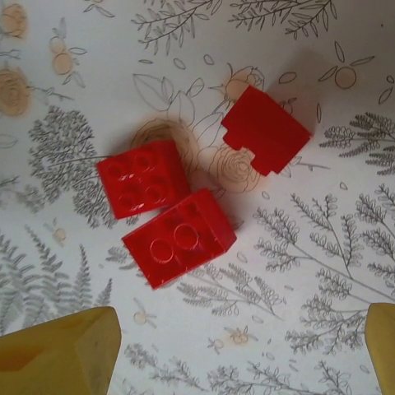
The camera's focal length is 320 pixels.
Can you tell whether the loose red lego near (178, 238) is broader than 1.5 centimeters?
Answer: Yes
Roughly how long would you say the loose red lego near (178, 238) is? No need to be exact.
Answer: 5 centimeters
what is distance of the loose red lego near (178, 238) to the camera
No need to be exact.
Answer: 16 centimeters
